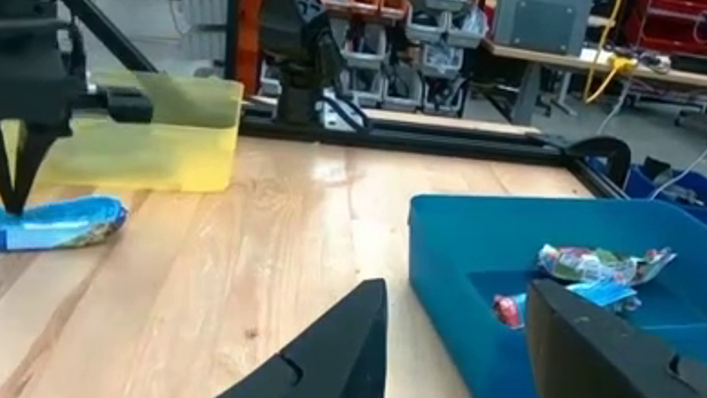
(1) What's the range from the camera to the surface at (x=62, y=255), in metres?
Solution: 0.454
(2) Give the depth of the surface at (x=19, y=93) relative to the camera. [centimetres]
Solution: 38.5
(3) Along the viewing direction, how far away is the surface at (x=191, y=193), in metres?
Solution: 0.580
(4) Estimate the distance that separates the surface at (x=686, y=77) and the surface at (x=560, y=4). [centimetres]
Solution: 64.3
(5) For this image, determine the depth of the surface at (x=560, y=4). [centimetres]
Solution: 217.9
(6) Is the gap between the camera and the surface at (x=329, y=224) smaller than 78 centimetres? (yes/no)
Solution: Yes.
